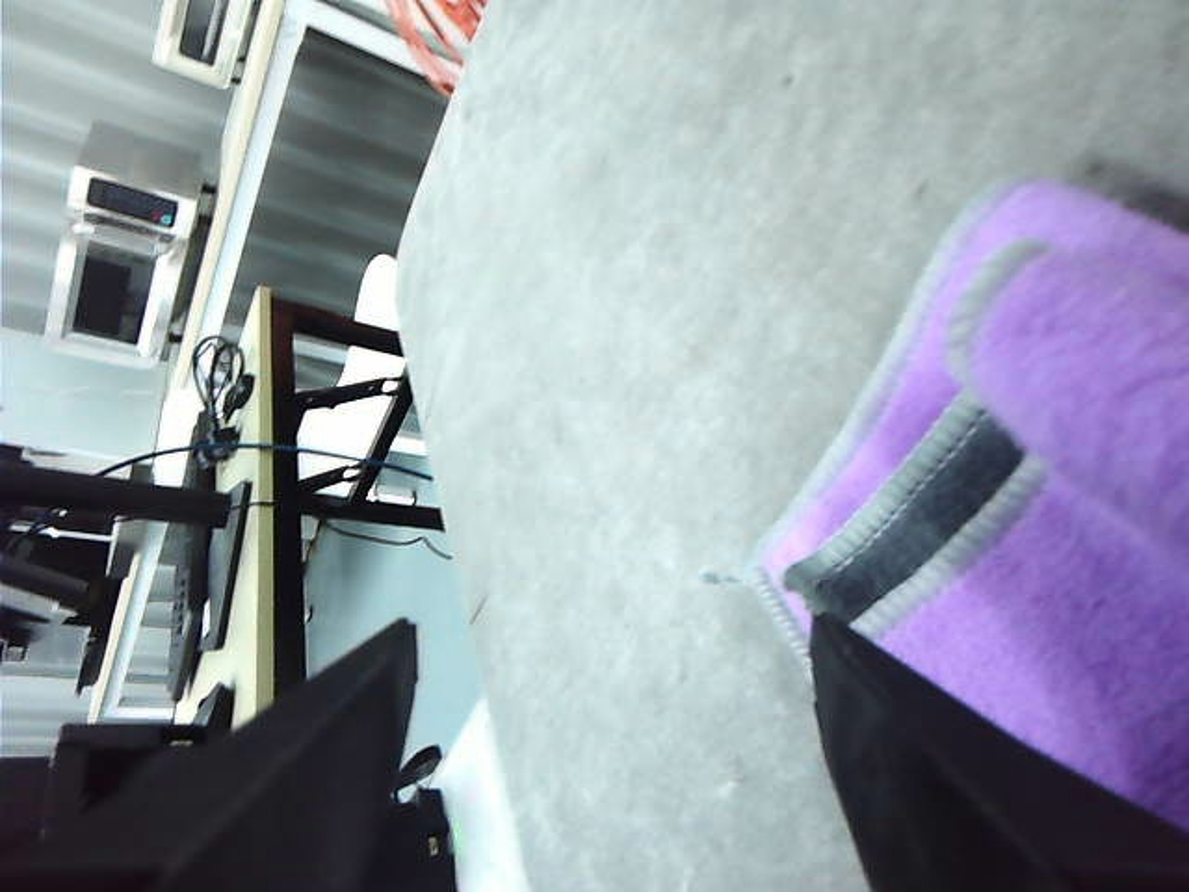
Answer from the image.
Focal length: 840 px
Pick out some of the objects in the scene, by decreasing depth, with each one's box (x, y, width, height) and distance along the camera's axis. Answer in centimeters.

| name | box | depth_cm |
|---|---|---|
| wooden desk | [175, 286, 100, 441] | 76.5 |
| purple towel | [762, 182, 427, 645] | 14.5 |

